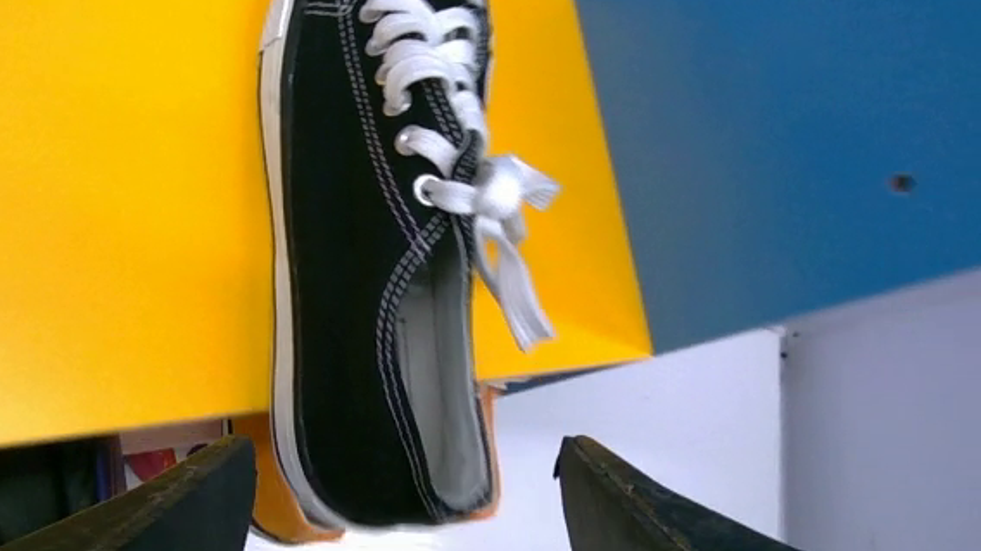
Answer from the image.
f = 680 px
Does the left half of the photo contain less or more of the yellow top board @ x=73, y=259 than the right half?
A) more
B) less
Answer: A) more
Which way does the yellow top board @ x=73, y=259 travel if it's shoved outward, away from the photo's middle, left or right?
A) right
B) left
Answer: B) left
